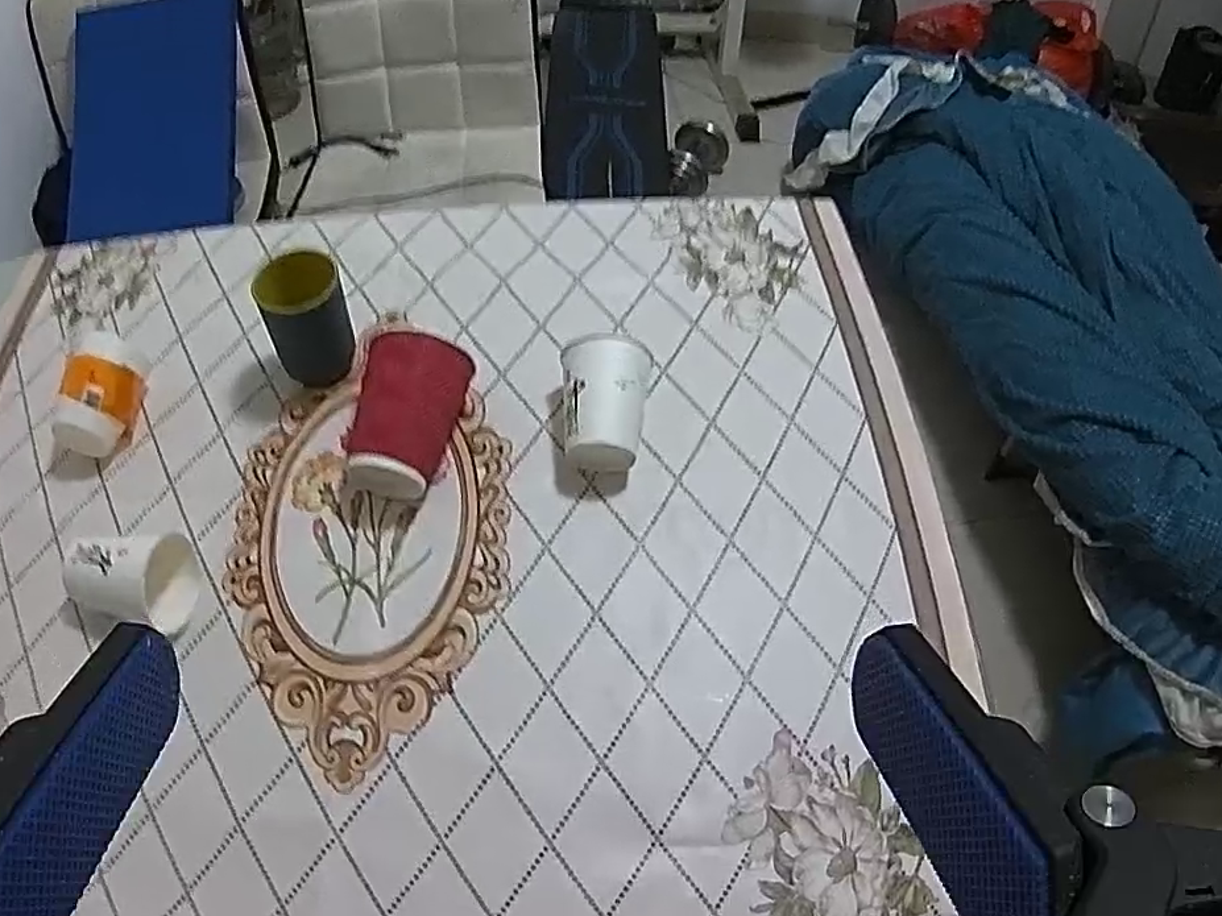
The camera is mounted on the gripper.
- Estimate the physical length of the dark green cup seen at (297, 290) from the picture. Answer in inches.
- 4.5 in
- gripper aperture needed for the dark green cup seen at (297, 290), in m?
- 0.063 m
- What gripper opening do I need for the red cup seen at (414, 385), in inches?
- 2.8 in
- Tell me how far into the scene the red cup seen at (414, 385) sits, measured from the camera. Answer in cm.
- 58.1 cm
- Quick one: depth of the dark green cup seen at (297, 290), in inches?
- 24.9 in
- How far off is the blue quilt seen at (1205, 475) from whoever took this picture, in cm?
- 84.9 cm
